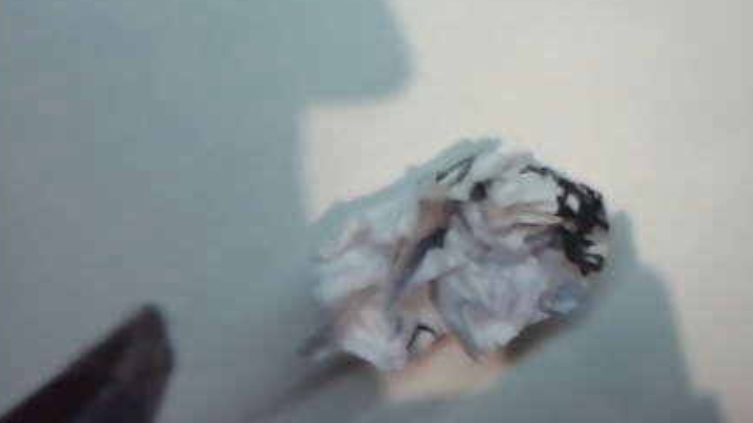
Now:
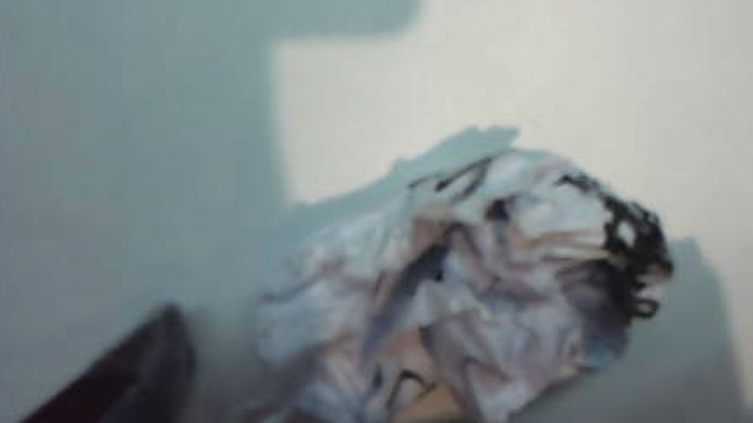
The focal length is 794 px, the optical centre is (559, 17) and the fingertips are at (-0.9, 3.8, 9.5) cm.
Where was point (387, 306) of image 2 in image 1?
[405, 274]
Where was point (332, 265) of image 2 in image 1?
[362, 235]
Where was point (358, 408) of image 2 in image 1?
[385, 345]
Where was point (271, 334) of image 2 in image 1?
[320, 283]
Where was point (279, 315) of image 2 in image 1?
[326, 270]
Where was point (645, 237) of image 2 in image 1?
[588, 206]
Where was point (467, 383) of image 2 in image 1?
[463, 320]
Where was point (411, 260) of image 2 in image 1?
[421, 237]
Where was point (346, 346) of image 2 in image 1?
[374, 298]
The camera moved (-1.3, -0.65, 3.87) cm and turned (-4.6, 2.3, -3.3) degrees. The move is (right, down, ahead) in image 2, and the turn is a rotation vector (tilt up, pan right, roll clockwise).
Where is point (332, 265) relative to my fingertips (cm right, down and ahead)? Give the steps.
Same point in image 1: (362, 235)
Lens distortion: small
With the camera's turn undone = (362, 235) rotated by (4.6, -2.3, 3.3) degrees = (321, 157)
Disparity in y = 157 - 265 = -108 px
Pixels from centre = 157 - 17 = 140 px
Depth = (focal length · move down - pixels from centre · move ahead) / disparity = (794 · (-0.65) - 140 · 3.87) / (-108) = (-516.1 - 541.8) / (-108) = -1057.9 / (-108) = 9.8 cm
Right of the camera = (x - centre x) · depth / focal length = (332 - 559) · 9.8 / 794 = -2.8 cm
Down from the camera = (y - centre y) · depth / focal length = (265 - 17) · 9.8 / 794 = 3.1 cm
From the fingertips = (right, down, depth) - fingertips = (-2.8, 3.1, 9.8) - (-0.9, 3.8, 9.5) = (-1.9, -0.7, 0.3) cm
Between the fingers? maybe
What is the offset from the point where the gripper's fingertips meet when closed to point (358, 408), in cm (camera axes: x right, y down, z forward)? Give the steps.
Same point in image 1: (385, 345)
Lens distortion: small
With the camera's turn undone = (385, 345) rotated by (4.6, -2.3, 3.3) degrees = (340, 264)
Disparity in y = 264 - 408 = -144 px
Pixels from centre = 264 - 17 = 247 px
Depth = (focal length · move down - pixels from centre · move ahead) / disparity = (794 · (-0.65) - 247 · 3.87) / (-144) = (-516.1 - 955.89) / (-144) = -1471.99 / (-144) = 10.2 cm
Right of the camera = (x - centre x) · depth / focal length = (358 - 559) · 10.2 / 794 = -2.6 cm
Down from the camera = (y - centre y) · depth / focal length = (408 - 17) · 10.2 / 794 = 5.0 cm
From the fingertips = (right, down, depth) - fingertips = (-2.6, 5.0, 10.2) - (-0.9, 3.8, 9.5) = (-1.7, 1.2, 0.7) cm
Between the fingers? maybe
